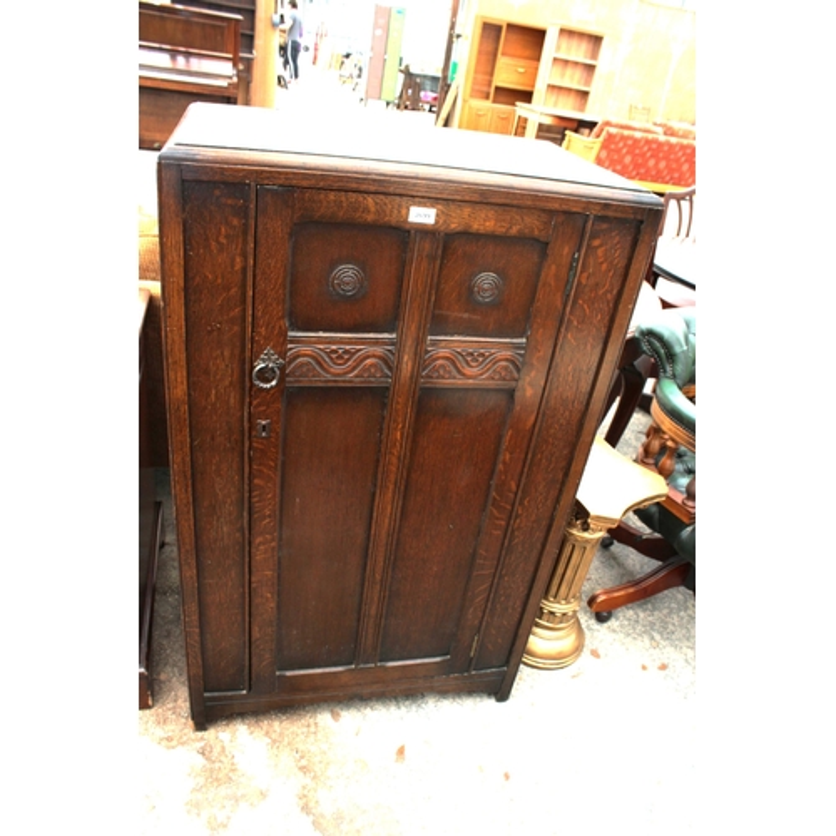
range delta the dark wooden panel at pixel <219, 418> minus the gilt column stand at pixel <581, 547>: -1.9 feet.
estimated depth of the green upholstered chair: 8.0 feet.
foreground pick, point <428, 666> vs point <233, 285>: Point <233, 285>.
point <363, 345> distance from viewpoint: 5.5 feet.
